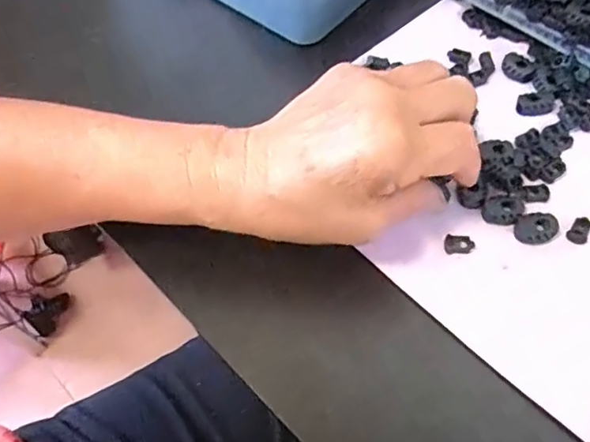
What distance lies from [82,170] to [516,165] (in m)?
0.235

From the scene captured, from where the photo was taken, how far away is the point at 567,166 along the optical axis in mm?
329

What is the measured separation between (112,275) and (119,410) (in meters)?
0.734

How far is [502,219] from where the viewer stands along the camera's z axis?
0.313 metres

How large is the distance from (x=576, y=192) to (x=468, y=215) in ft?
0.211

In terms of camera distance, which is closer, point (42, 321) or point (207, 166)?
point (207, 166)

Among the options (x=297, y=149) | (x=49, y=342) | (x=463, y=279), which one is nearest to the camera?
(x=297, y=149)

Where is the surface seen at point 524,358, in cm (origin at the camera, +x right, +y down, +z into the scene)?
(11.3, 6.8, 27.5)

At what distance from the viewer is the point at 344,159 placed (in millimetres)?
238

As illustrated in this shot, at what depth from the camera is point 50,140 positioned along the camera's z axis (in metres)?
0.264

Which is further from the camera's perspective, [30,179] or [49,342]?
[49,342]

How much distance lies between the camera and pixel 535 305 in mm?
290

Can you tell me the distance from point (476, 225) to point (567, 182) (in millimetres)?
62

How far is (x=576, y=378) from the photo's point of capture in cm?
26.6

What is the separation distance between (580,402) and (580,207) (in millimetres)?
111

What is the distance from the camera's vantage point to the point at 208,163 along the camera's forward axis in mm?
264

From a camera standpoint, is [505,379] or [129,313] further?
[129,313]

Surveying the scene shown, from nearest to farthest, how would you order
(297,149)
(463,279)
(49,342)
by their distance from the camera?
(297,149)
(463,279)
(49,342)

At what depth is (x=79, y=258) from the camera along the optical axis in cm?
119.9

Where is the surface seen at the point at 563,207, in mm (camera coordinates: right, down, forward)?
(151, -8, 315)

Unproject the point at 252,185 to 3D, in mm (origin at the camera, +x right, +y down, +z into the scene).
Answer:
(-19, -16, 257)

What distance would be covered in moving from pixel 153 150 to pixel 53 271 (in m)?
1.032

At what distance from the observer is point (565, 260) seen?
30.1cm
